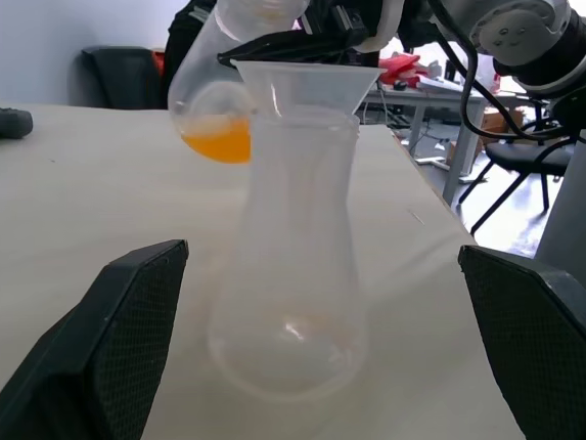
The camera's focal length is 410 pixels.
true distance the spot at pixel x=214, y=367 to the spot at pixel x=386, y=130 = 62cm.
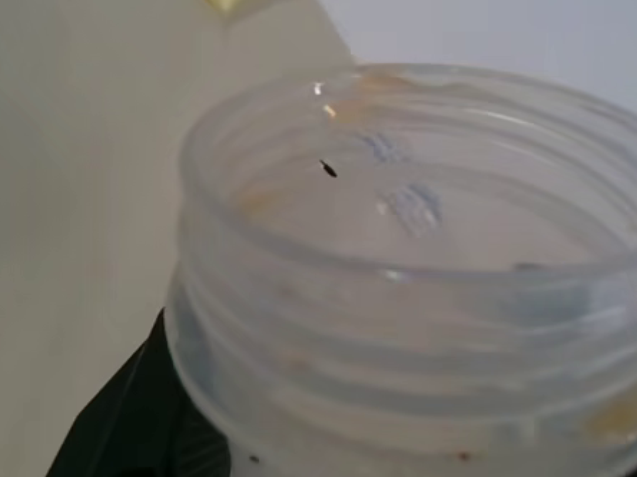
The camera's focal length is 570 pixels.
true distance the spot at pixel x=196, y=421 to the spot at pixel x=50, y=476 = 2cm.
